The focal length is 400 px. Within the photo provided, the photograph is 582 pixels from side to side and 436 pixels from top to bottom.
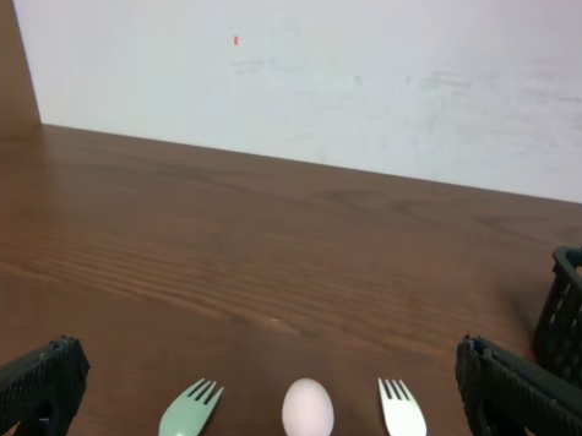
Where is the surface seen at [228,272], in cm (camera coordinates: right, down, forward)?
(-6.1, 5.3, 38.2)

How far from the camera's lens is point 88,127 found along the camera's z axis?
68.2cm

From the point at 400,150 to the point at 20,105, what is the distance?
24.50 inches

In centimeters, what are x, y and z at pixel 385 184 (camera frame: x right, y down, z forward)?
(13.5, -4.9, 58.6)

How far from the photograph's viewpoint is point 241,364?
0.966 feet

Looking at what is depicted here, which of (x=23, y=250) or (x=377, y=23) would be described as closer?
(x=23, y=250)

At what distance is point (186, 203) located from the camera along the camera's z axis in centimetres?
48.4

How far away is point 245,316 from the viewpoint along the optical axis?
13.23 inches

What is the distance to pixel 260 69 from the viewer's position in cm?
58.0

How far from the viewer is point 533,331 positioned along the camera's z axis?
35.8cm

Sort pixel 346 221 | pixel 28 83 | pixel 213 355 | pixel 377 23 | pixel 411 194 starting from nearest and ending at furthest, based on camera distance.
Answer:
pixel 213 355 < pixel 346 221 < pixel 377 23 < pixel 411 194 < pixel 28 83

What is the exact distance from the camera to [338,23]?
1.737ft

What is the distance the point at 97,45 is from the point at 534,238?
679 millimetres

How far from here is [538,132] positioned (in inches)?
21.15

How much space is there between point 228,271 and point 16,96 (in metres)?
0.53

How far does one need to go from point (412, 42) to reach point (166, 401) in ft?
1.61

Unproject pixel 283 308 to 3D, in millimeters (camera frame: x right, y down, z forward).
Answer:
(-7, 79, 350)

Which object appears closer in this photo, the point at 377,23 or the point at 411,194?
the point at 377,23

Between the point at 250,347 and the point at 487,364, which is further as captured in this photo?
the point at 250,347

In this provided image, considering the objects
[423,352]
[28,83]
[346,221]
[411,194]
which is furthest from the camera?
[28,83]

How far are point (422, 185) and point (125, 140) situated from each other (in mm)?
473

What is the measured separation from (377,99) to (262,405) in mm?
436

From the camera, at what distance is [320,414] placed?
256mm
